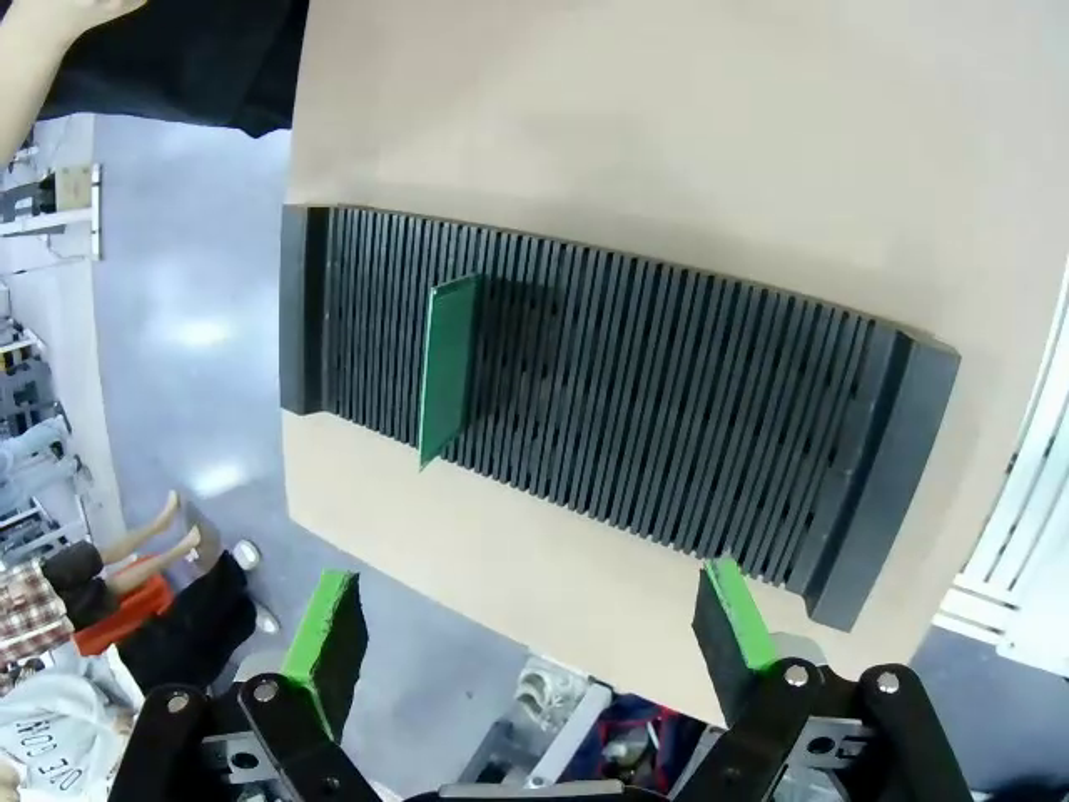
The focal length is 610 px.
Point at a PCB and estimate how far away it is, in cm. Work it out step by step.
Pixel: (448, 370)
Endpoints: (436, 457), (456, 279)
Size in pixels = sqrt((456 - 436)^2 + (457 - 279)^2) = 179 px
Real size ≈ 12.2 cm
Depth = focal length * real size / size in pixels = 610 * 12.2 / 179 = 41.6 cm
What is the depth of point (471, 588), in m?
0.51
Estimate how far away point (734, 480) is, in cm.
35.7
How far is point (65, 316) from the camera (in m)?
2.95
